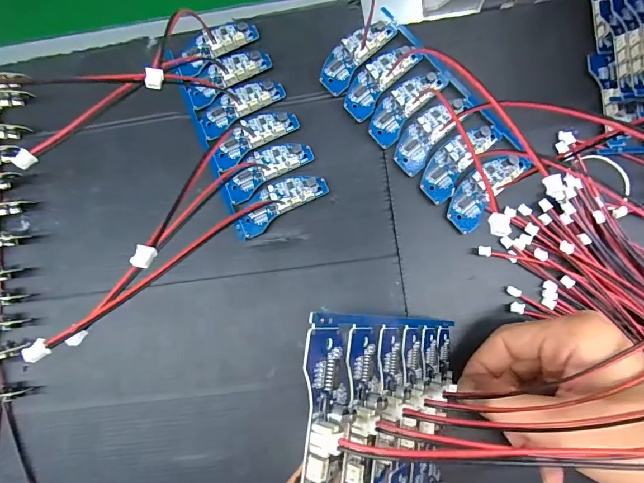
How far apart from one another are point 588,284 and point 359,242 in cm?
14.3

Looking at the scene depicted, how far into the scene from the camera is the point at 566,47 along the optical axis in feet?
0.87

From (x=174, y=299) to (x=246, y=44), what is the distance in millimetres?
196

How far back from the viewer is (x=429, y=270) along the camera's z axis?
0.830ft

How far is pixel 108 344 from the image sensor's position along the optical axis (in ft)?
0.87

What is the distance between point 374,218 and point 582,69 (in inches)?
7.00

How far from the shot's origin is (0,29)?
826 mm

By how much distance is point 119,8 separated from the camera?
42.20 inches

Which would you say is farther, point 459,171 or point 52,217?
point 52,217

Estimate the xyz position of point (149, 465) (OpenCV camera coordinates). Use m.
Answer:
(-0.115, 0.150, 0.249)

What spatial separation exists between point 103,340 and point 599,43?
40.0 centimetres

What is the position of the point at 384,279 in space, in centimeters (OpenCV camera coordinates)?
(4.2, 2.5, 25.2)

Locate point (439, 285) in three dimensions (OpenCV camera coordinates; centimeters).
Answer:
(7.9, 3.0, 25.2)

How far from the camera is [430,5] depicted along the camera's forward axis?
0.28 meters

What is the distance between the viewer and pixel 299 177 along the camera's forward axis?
26.0cm

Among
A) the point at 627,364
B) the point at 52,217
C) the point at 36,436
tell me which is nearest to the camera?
the point at 627,364

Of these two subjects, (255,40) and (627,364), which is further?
(255,40)

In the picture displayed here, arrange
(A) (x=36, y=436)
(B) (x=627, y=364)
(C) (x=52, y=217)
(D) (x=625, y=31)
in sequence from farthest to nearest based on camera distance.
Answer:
(C) (x=52, y=217) → (A) (x=36, y=436) → (D) (x=625, y=31) → (B) (x=627, y=364)

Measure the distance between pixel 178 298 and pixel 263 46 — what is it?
0.642ft

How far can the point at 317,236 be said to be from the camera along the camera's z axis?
260 millimetres

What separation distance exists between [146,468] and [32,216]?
20.2 cm

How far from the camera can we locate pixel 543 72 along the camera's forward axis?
0.908 ft

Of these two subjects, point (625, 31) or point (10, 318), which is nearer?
point (625, 31)
